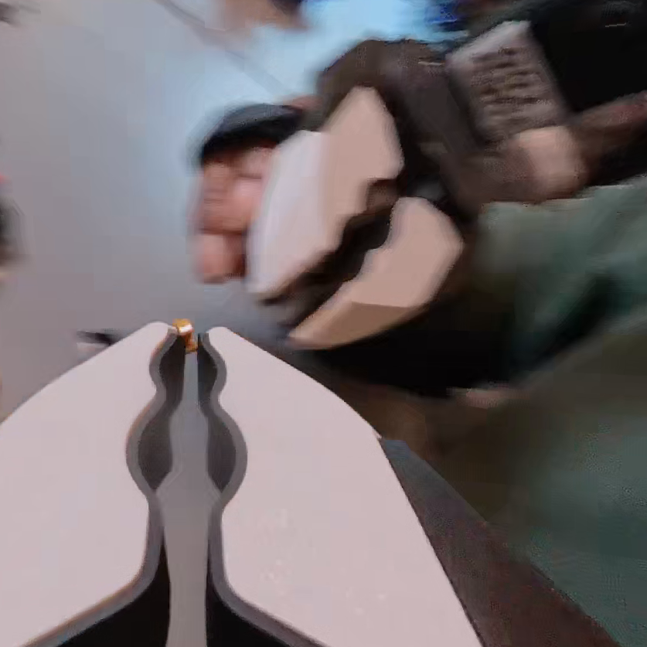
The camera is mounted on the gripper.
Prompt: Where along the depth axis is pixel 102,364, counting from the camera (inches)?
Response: approximately 4.1 inches

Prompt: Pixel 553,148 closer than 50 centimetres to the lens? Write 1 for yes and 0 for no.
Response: 0

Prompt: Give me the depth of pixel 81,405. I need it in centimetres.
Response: approximately 9.3 centimetres

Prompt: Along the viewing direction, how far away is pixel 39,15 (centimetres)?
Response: approximately 44.1 centimetres

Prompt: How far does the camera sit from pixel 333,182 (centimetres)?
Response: approximately 19.2 centimetres

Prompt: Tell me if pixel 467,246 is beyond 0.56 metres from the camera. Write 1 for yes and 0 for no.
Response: 0

